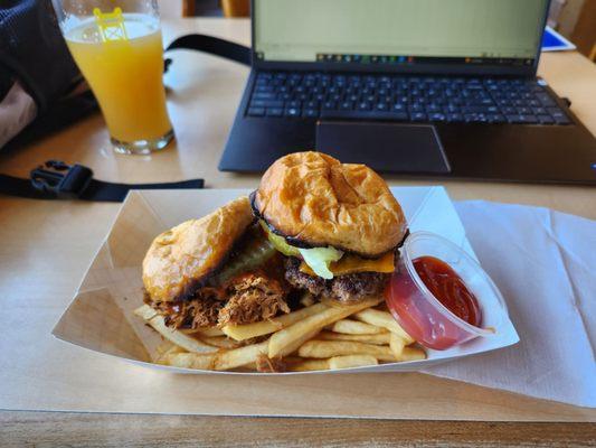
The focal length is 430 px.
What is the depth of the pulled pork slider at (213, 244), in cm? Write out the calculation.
Opposite edges: (158, 312), (278, 260)
True span ≈ 7.8 cm
Span in the image = √((278 - 158)² + (312 - 260)²) = 131 px
Distance from the camera = focal length × true span / span in the image = 430 × 7.8 / 131 = 25.6 cm
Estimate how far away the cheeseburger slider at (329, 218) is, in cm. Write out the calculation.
Opposite edges: (254, 214), (404, 214)
True span ≈ 8.3 cm
Span in the image = 404 - 254 = 150 px
Distance from the camera = focal length × true span / span in the image = 430 × 8.3 / 150 = 23.8 cm
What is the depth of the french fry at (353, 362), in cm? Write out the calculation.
Opposite edges: (328, 364), (377, 359)
True span ≈ 2.7 cm
Span in the image = √((377 - 328)² + (364 - 359)²) = 49 px
Distance from the camera = focal length × true span / span in the image = 430 × 2.7 / 49 = 23.7 cm
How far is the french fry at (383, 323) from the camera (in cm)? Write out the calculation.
Opposite edges: (356, 313), (413, 342)
True span ≈ 3.7 cm
Span in the image = √((413 - 356)² + (342 - 313)²) = 64 px
Distance from the camera = focal length × true span / span in the image = 430 × 3.7 / 64 = 24.9 cm
